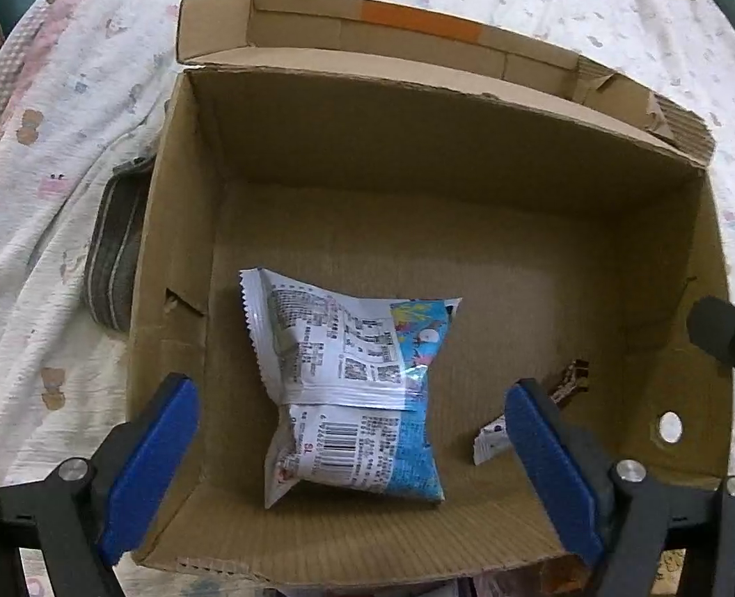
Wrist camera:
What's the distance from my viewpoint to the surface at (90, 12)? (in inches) 9.6 inches or so.
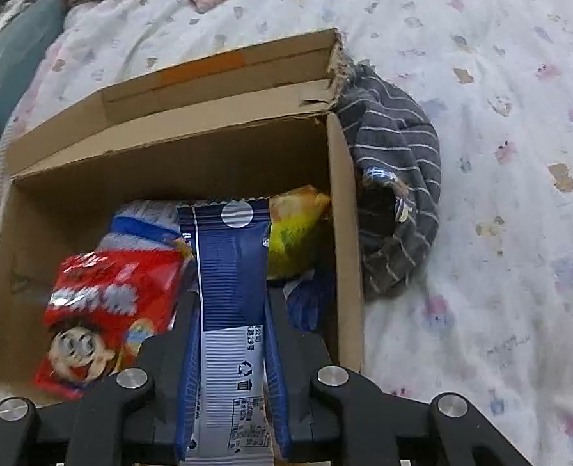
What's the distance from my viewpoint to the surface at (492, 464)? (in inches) 2.2 inches or so.
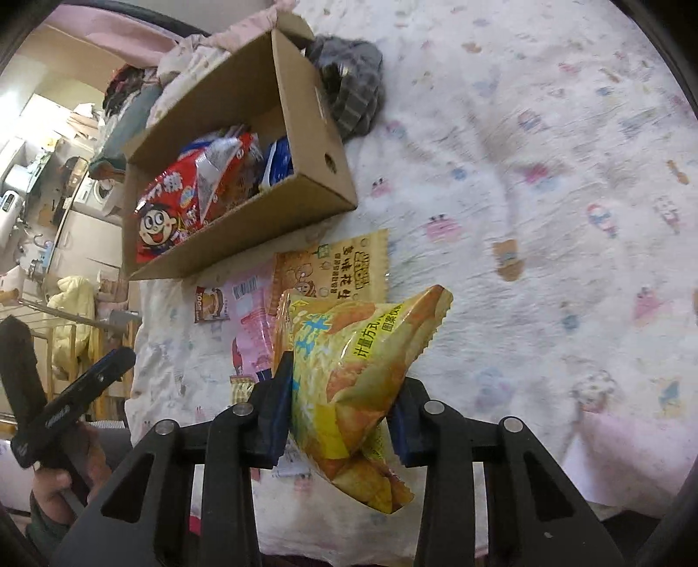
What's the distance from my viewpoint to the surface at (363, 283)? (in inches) 7.4 inches or so.
